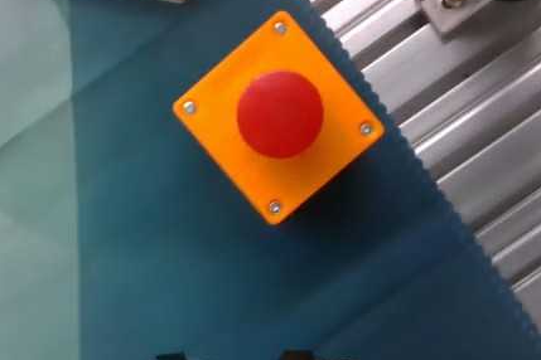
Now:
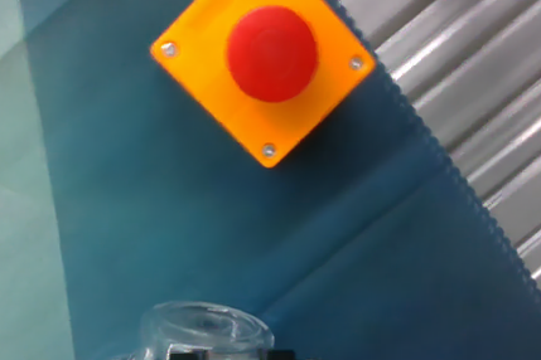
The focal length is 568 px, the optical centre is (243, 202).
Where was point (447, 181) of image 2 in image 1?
[468, 258]
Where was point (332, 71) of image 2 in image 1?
[340, 134]
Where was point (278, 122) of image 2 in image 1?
[286, 180]
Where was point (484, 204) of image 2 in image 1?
[511, 286]
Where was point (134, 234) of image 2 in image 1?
[150, 286]
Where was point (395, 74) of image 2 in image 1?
[418, 149]
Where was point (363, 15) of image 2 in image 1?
[389, 91]
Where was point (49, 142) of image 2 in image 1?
[81, 192]
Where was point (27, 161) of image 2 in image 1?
[59, 208]
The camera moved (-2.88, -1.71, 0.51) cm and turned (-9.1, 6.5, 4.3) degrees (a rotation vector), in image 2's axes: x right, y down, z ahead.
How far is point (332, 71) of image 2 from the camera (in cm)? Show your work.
Same point in image 1: (340, 134)
Lens distortion: small
With the camera's turn undone = (340, 134) rotated by (9.1, -6.5, -4.3) degrees = (268, 36)
Parallax in x = 268 - 332 = -64 px
Pixels from centre = 268 - 243 = 25 px
Depth = (focal length · move right - pixels from centre · move ahead) / parallax = (568 · (-2.88) - 25 · 0.51) / (-64) = (-1635.84 - 12.75) / (-64) = -1648.59 / (-64) = 25.8 cm
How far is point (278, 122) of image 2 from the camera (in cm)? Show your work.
Same point in image 1: (286, 180)
Lens distortion: small
With the camera's turn undone = (286, 180) rotated by (9.1, -6.5, -4.3) degrees = (216, 88)
Parallax in x = 216 - 278 = -62 px
Pixels from centre = 216 - 243 = -27 px
Depth = (focal length · move right - pixels from centre · move ahead) / parallax = (568 · (-2.88) - (-27) · 0.51) / (-62) = (-1635.84 - (-13.77)) / (-62) = -1622.07 / (-62) = 26.2 cm
